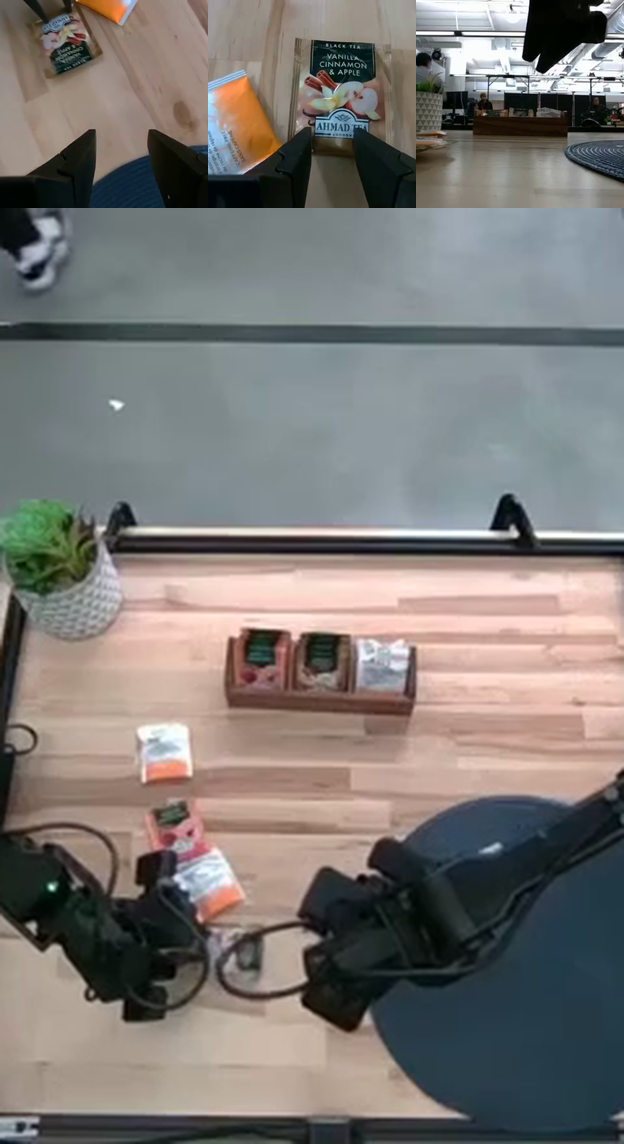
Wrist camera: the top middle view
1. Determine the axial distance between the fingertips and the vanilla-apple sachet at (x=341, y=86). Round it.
approximately 2 cm
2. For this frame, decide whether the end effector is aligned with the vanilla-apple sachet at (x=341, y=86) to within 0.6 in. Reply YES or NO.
NO
